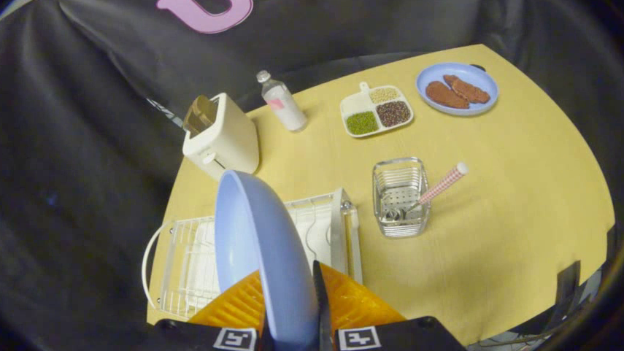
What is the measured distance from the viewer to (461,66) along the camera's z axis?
47.7 centimetres

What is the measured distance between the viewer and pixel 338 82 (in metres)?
0.699

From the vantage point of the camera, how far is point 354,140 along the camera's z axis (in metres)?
0.522

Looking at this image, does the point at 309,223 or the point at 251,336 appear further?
the point at 309,223

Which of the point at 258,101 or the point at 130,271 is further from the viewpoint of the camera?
the point at 258,101

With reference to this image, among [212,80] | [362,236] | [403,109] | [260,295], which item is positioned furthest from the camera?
[212,80]

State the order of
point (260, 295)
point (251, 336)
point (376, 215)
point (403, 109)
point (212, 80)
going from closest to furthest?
point (251, 336) → point (260, 295) → point (376, 215) → point (403, 109) → point (212, 80)

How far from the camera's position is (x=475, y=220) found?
31.4 centimetres

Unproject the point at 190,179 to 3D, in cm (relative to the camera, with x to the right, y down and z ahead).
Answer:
(-39.2, 1.4, 70.2)

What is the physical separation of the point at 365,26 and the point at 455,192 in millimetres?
658

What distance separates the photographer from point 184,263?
0.481 meters

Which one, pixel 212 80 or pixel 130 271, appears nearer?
pixel 130 271

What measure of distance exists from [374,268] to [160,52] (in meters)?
0.976

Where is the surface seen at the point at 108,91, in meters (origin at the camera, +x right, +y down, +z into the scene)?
(-0.723, -0.345, 0.566)

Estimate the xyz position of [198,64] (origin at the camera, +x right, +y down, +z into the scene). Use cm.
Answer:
(-41.2, -46.7, 71.4)

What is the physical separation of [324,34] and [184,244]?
845mm

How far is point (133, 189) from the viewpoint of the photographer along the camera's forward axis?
0.657m

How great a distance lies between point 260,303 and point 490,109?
588mm

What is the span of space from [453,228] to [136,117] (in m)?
1.008

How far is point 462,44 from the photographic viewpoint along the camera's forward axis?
596 mm

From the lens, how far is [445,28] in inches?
22.07

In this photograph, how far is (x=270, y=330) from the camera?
7.4 centimetres

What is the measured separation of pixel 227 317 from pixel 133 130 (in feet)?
2.924
